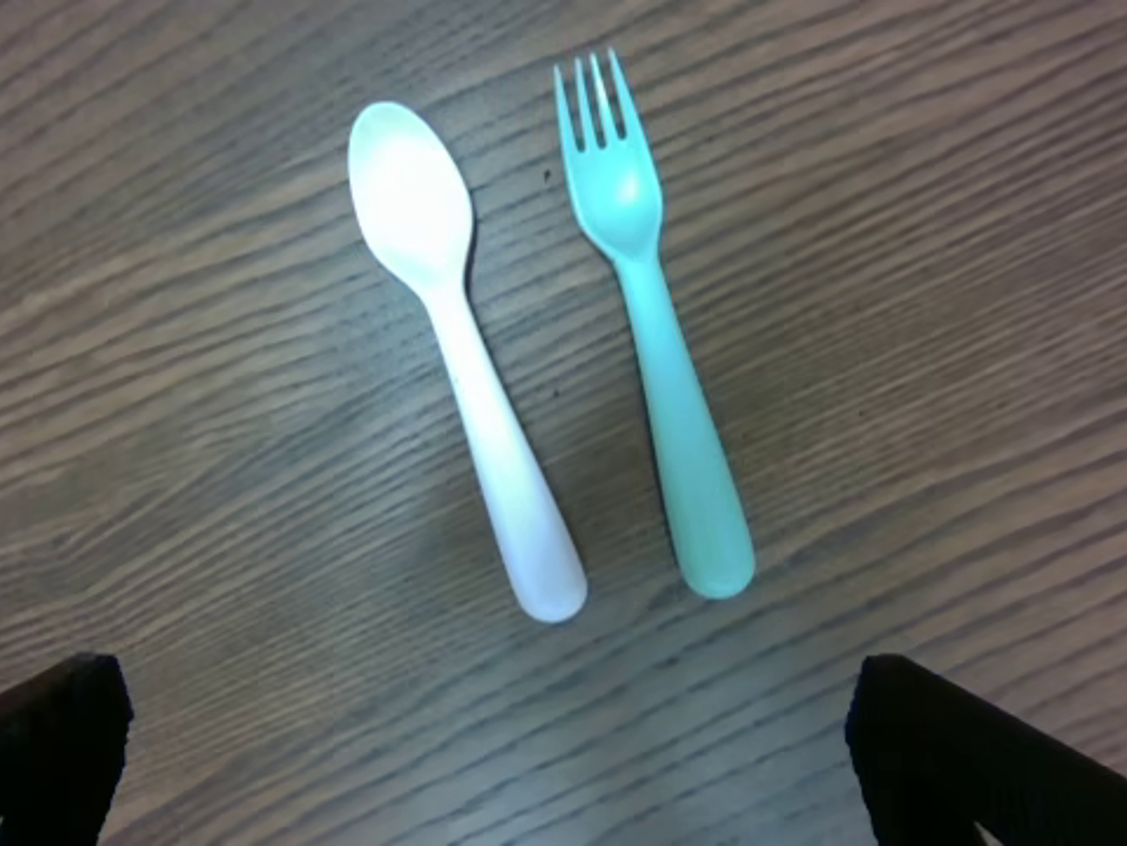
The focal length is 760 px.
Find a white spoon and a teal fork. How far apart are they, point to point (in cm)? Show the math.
White spoon: at (407, 186), depth ≈ 21.8 cm
Teal fork: at (611, 168), depth ≈ 21.6 cm
Difference in the image plane ≈ 5.8 cm
Depth difference = 21.8 - 21.6 = 0.2 cm
Total distance = sqrt(difference in the image plane^2 + depth difference^2) = sqrt(5.8^2 + 0.2^2) = 5.8 cm
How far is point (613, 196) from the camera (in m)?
0.216
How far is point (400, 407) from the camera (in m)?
0.234
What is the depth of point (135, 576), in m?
0.246
